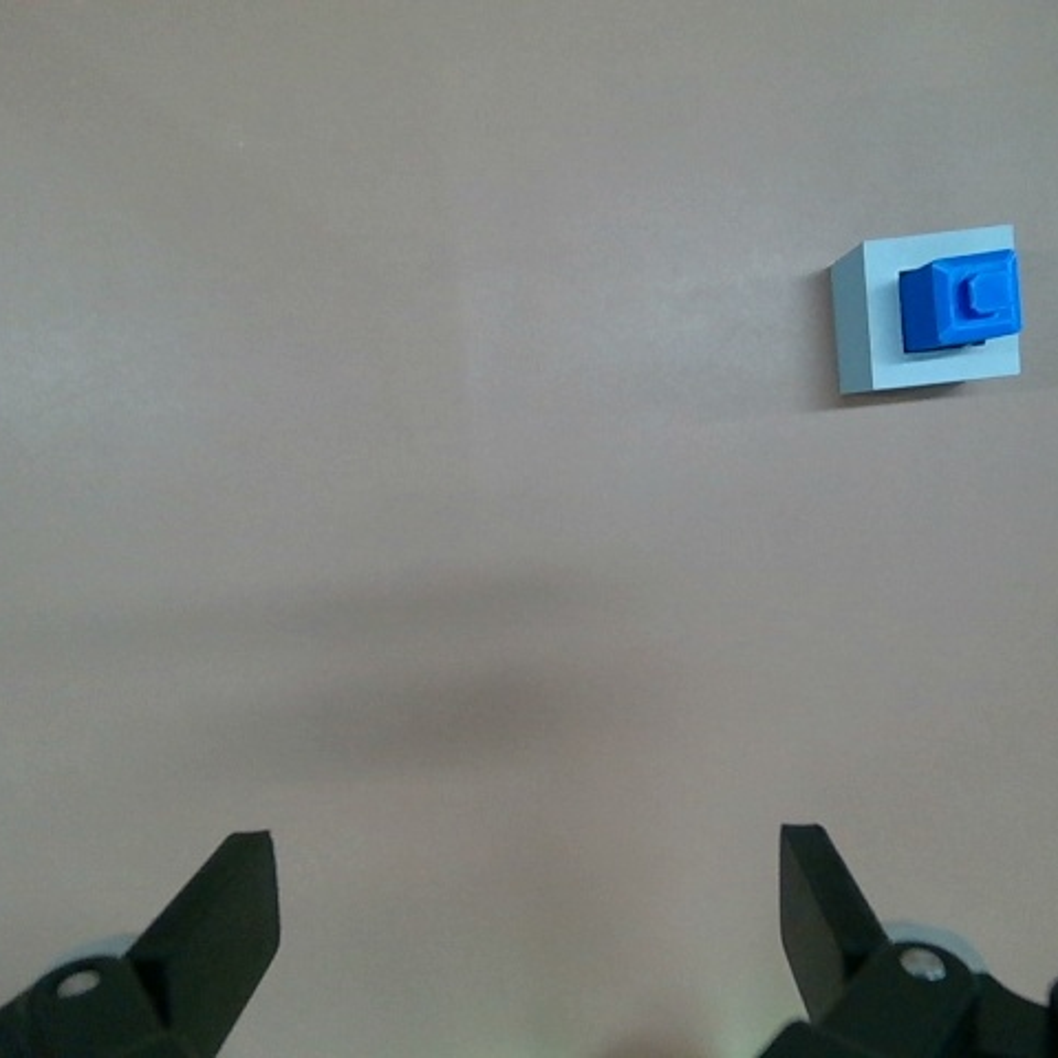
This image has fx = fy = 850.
**What is the length of the small bright blue plastic block at <959, 298> at its widest or tallest, whichever is longer?**
6.6 centimetres.

**Confirm or deny: the small bright blue plastic block at <959, 298> is wider than 9 centimetres.**
No.

**Depth reading at the small bright blue plastic block at <959, 298>?**
46.0 centimetres.

